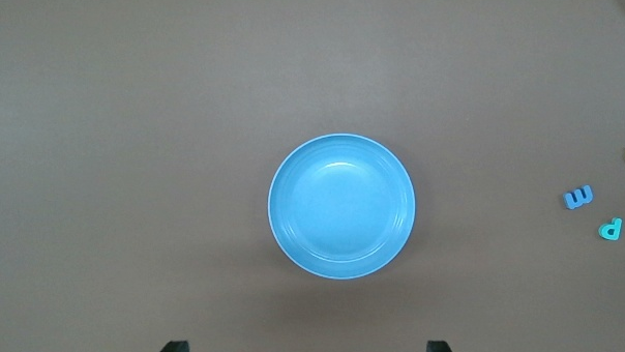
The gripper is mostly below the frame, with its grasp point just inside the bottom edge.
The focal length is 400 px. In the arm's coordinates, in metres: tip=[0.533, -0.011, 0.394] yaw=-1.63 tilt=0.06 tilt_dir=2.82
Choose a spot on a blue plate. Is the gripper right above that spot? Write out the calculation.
Blue plate: at (341, 206)
Where the gripper would land: (331, 201)
Error right in the image: about 0.014 m
Error up in the image: about -0.007 m
Image right, in the arm's axes = (cos(yaw), sin(yaw)) = (cos(-1.63), sin(-1.63)) = (-0.059, -0.998)
Image up, in the arm's axes = (-sin(yaw), cos(yaw)) = (0.998, -0.059)
Move = error right * image right + error up * image up = 0.014 * (-0.059, -0.998) + (-0.007) * (0.998, -0.059) = (-0.008, -0.014) m
New position = tip + move = (0.533, -0.011) + (-0.008, -0.014) = (0.525, -0.025) m
Distance to move = sqrt((-0.008)^2 + (-0.014)^2) = 0.016 m
Lined up (within 0.02 m)? 0.016 < 0.02, so yes
